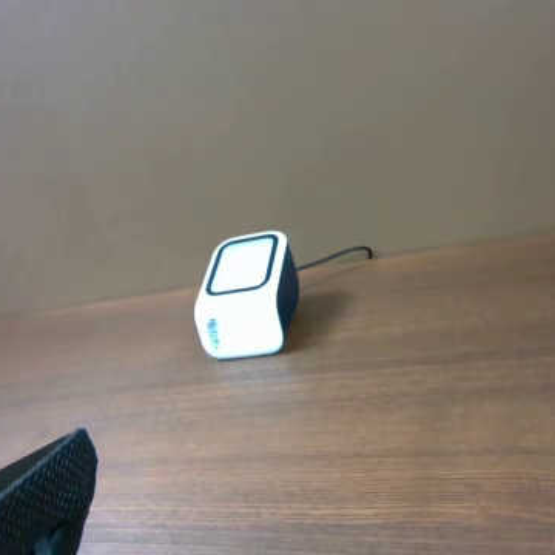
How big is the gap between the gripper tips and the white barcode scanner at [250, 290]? It measures 16.0 in.
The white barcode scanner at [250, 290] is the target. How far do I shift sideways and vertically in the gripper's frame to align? Move 3.4 in left and 5.8 in down.
